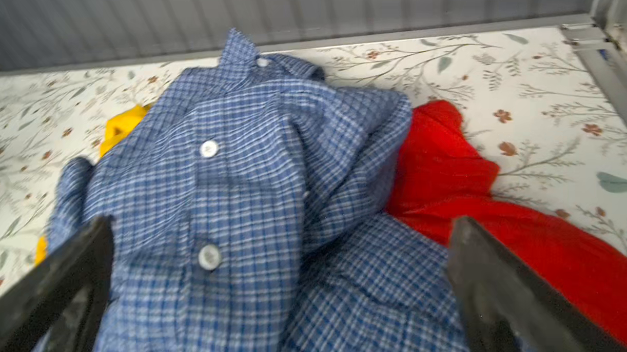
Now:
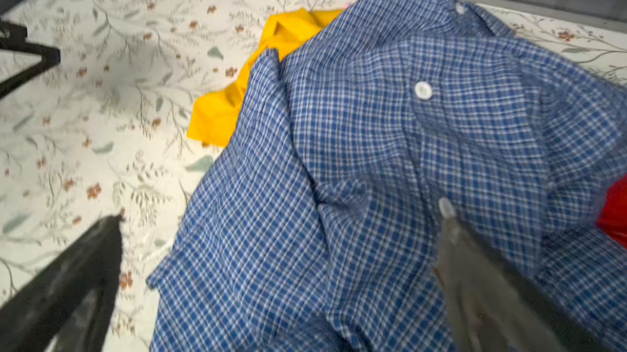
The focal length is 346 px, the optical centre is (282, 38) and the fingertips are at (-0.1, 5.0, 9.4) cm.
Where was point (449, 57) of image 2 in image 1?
[229, 111]
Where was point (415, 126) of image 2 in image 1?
[193, 186]
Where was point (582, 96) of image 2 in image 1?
[330, 108]
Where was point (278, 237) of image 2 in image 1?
out of view
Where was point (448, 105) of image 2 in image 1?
[230, 155]
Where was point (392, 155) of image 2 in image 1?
[171, 223]
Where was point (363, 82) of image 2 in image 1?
[155, 160]
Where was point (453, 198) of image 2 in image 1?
[220, 242]
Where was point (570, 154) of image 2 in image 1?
[333, 160]
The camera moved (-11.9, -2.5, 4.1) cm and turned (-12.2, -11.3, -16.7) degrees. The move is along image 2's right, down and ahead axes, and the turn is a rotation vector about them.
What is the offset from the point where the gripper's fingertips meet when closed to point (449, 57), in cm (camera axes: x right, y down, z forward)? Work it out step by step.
Same point in image 1: (229, 111)
Lens distortion: small
Corrected for the turn = (229, 111) rotated by (12.2, 11.3, 16.7) degrees = (290, 29)
Shift in x = 290 - 449 = -159 px
Pixels from centre = 290 - 282 = 8 px
Depth = (focal length * move right - pixels from centre * move ahead) / shift = (346 * (-11.9) - 8 * 4.1) / (-159) = (-4117.4 - 32.8) / (-159) = -4150.2 / (-159) = 26.1 cm
Right of the camera = (x - centre x) * depth / focal length = (449 - 282) * 26.1 / 346 = 12.6 cm
Down from the camera = (y - centre y) * depth / focal length = (57 - 38) * 26.1 / 346 = 1.4 cm
Offset = (right, down, depth) - fingertips = (12.6, 1.4, 26.1) - (-0.1, 5.0, 9.4) = (12.7, -3.6, 16.7) cm
Would the fingertips close on that exact spot? no
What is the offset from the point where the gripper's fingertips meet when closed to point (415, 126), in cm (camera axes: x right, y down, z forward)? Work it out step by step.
Same point in image 1: (193, 186)
Lens distortion: small
Corrected for the turn = (193, 186) rotated by (12.2, 11.3, 16.7) degrees = (241, 83)
Shift in x = 241 - 415 = -174 px
Pixels from centre = 241 - 282 = -41 px
Depth = (focal length * move right - pixels from centre * move ahead) / shift = (346 * (-11.9) - (-41) * 4.1) / (-174) = (-4117.4 - (-168.1)) / (-174) = -3949.3 / (-174) = 22.7 cm
Right of the camera ~ 8.7 cm
Down from the camera ~ 5.4 cm
Offset = (right, down, depth) - fingertips = (8.7, 5.4, 22.7) - (-0.1, 5.0, 9.4) = (8.8, 0.4, 13.3) cm
Would the fingertips close on that exact spot? no
